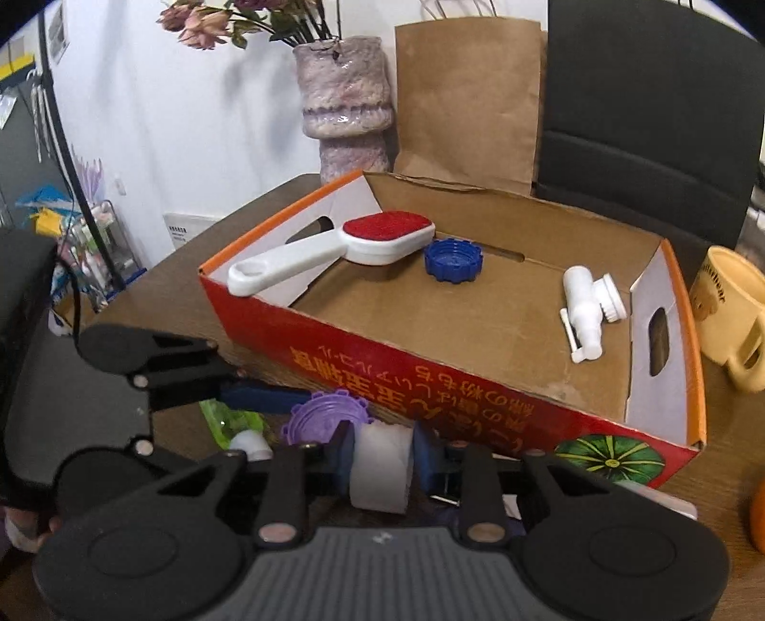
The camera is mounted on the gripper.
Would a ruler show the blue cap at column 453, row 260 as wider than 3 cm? Yep
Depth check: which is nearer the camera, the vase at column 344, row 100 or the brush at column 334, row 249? The brush
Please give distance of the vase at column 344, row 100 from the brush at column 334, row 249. 27.7 cm
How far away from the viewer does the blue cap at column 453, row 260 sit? 31.1 cm
